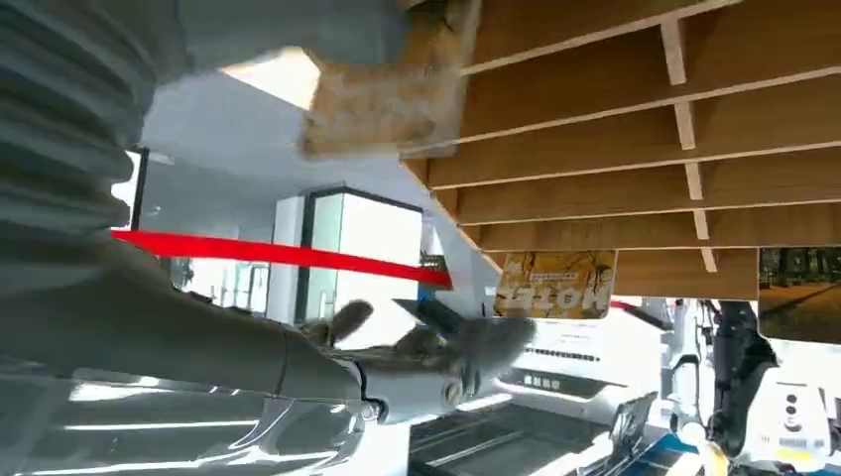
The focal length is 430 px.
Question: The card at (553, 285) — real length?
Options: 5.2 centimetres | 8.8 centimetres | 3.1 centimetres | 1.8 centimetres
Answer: 5.2 centimetres

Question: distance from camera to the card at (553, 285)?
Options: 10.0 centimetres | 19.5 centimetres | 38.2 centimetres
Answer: 19.5 centimetres

